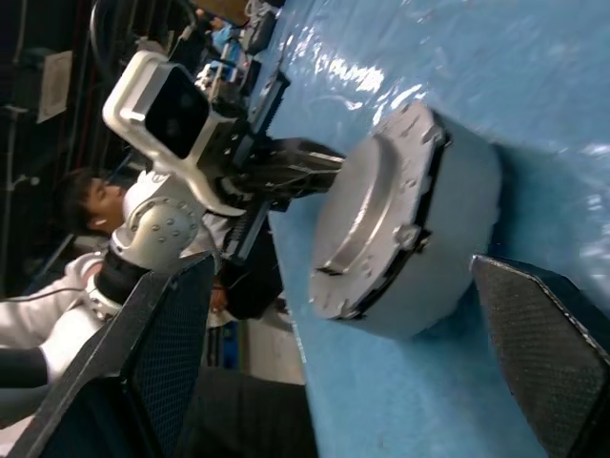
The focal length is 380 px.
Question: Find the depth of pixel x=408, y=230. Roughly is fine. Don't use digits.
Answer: eleven centimetres

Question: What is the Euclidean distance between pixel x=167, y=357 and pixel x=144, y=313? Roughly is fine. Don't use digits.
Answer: one centimetre

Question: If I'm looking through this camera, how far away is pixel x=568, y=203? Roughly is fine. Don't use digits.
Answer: eleven centimetres

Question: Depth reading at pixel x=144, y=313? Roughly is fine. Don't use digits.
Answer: seven centimetres

